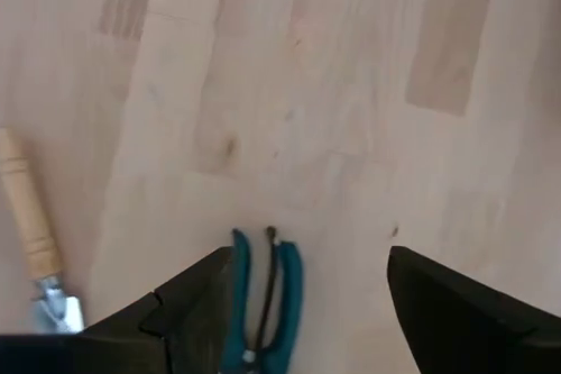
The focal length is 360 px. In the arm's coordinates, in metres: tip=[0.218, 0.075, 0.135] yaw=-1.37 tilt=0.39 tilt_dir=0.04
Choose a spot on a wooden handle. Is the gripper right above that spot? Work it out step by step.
Wooden handle: pixel (17, 180)
Going straight down, the gripper lands at: (276, 229)
Gap right in the picture ≈ -0.168 m
Gap up in the picture ≈ 0.032 m
Picture right, in the arm's axes = (cos(yaw), sin(yaw)) = (cos(-1.37), sin(-1.37)) = (0.199, -0.980)
Picture up, in the arm's axes = (-sin(yaw), cos(yaw)) = (0.980, 0.199)
Move = gap right * picture right + gap up * picture up = -0.168 * (0.199, -0.980) + 0.032 * (0.980, 0.199) = (-0.002, 0.171) m
New position = tip + move = (0.218, 0.075) + (-0.002, 0.171) = (0.216, 0.246) m
Length of the move = sqrt((-0.002)^2 + 0.171^2) = 0.171 m
Lined up (within 0.02 m)? 0.171 >= 0.02, so no
